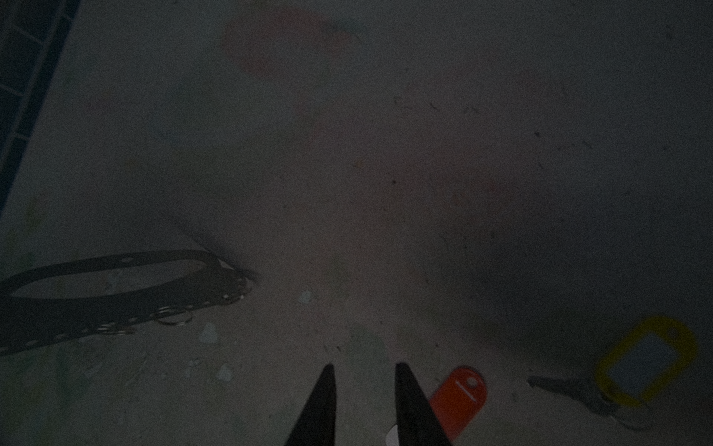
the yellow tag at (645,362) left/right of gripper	right
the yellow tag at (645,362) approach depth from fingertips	2.2 cm
